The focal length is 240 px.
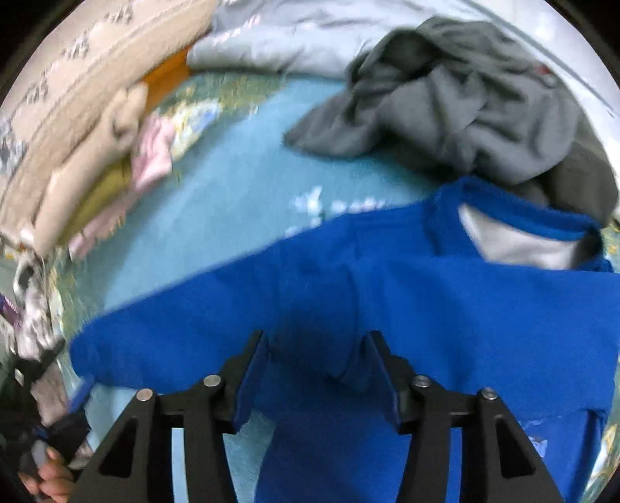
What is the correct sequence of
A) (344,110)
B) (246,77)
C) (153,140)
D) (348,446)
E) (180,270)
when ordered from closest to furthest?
(348,446)
(344,110)
(180,270)
(153,140)
(246,77)

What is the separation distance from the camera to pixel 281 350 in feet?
0.498

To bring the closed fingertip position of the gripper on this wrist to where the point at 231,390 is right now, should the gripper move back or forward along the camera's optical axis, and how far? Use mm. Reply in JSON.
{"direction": "back", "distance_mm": 57}

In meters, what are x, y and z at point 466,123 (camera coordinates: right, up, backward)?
(0.117, 0.114, -0.127)

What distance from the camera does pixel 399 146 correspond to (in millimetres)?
212

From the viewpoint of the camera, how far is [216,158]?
0.297m

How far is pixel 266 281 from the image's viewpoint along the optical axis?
18.8 cm

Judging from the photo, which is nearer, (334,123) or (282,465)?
(282,465)

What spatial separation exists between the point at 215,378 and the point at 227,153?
0.316 m

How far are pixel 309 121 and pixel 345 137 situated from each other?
5.6cm

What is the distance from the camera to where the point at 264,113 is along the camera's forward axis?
31.2cm

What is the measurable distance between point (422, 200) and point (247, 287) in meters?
0.174

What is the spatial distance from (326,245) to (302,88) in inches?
12.80

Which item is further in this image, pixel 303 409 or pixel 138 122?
pixel 138 122

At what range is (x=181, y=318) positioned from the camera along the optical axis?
0.666 feet

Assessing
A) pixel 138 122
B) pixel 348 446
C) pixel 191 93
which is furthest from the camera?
pixel 191 93

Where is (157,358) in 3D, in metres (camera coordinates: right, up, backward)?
(-0.159, -0.089, -0.193)

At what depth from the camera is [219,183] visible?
273 mm

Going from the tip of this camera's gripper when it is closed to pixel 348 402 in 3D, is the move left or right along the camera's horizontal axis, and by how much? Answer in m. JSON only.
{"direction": "right", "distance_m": 0.021}

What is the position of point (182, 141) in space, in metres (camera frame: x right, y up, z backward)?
(-0.257, 0.255, -0.360)

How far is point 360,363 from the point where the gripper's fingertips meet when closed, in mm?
32

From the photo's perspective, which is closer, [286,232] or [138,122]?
[286,232]

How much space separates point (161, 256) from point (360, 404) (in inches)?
10.84

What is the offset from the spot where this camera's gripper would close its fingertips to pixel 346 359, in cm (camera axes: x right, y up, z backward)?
(1.8, -1.6, -0.5)

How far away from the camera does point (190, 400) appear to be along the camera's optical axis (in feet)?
0.204

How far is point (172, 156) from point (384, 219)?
404mm

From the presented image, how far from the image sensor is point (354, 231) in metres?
0.185
